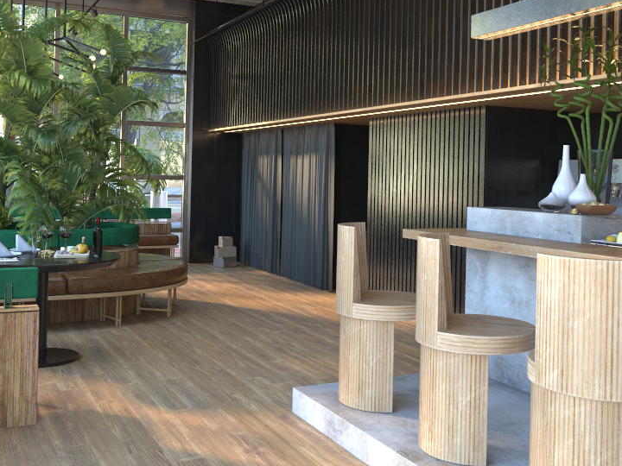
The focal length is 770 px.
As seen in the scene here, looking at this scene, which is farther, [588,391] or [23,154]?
[23,154]

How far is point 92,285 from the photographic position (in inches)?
265

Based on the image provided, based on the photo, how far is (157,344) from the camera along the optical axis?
20.6ft

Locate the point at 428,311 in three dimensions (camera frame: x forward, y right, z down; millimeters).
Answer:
(3419, 519, 344)

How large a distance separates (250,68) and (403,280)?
408 centimetres

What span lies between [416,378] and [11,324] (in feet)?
7.76

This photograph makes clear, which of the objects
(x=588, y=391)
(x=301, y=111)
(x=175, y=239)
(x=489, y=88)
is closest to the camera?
(x=588, y=391)

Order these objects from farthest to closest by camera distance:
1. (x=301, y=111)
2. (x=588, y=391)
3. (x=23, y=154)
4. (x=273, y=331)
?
(x=301, y=111)
(x=23, y=154)
(x=273, y=331)
(x=588, y=391)

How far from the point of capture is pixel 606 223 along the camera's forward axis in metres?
3.93

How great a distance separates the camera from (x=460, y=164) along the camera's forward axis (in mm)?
6888

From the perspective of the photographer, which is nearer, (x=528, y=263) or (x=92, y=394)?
(x=528, y=263)

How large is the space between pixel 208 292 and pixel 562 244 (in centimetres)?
561

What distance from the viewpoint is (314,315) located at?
7.68 m

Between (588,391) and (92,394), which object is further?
(92,394)

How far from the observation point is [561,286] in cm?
270

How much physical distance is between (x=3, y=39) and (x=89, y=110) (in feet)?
3.69

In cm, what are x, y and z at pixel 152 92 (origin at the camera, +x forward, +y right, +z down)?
(1164, -242, -214)

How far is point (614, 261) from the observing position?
2.59 metres

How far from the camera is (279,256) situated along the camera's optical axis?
34.7 feet

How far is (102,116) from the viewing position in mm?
7488

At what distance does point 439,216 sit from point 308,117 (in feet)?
6.99

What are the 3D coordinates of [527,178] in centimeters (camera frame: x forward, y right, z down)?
(679, 194, -49)

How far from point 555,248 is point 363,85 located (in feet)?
13.2
